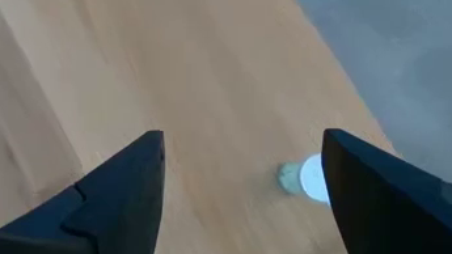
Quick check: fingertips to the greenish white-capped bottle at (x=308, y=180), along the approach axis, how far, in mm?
108 mm.

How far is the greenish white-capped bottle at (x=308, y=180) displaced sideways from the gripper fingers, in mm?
Right 45 mm.

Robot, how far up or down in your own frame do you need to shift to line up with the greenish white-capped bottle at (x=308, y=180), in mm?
Down 85 mm.

